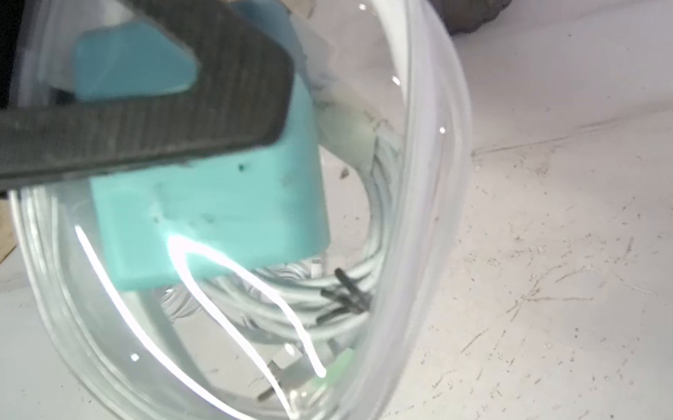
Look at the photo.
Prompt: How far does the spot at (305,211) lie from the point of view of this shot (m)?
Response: About 0.090 m.

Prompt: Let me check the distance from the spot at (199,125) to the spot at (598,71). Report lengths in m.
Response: Roughly 0.343 m in a straight line.

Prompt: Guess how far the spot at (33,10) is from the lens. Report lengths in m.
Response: It's about 0.093 m away.

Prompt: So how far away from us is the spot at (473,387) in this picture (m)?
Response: It's about 0.281 m away.

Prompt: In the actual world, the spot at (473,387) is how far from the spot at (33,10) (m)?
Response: approx 0.273 m

